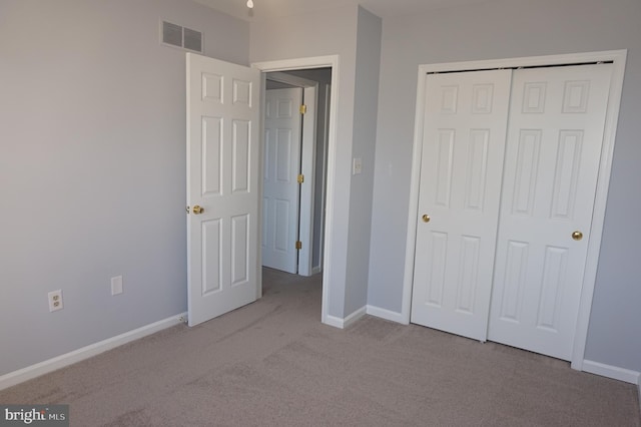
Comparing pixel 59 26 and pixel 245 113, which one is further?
pixel 245 113

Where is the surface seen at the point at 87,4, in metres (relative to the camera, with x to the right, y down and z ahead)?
(-1.39, -1.25, 2.60)

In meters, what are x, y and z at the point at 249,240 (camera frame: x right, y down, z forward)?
(-0.62, 0.23, 3.80)

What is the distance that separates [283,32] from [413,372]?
8.99 ft

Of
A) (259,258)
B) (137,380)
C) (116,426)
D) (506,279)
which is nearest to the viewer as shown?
(116,426)

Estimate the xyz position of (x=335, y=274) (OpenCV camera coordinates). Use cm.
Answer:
(12, 49, 349)

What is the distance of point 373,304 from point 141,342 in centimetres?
186

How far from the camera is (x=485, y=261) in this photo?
10.7 ft

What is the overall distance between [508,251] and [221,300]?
7.41ft

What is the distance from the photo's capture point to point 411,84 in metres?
3.38

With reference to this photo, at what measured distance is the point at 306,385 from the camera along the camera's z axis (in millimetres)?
2635

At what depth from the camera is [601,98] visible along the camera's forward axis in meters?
2.75

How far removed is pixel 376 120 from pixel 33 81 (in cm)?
233

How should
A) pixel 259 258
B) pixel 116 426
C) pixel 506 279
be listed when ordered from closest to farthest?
pixel 116 426 < pixel 506 279 < pixel 259 258

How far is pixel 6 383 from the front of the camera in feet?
8.09

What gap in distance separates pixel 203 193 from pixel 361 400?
1.82 meters

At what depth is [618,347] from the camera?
2.82 m

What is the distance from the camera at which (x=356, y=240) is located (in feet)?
11.5

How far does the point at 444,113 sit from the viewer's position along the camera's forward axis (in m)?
3.29

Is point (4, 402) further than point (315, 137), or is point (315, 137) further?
point (315, 137)

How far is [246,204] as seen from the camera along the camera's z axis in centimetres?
369

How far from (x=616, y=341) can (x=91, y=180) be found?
138 inches
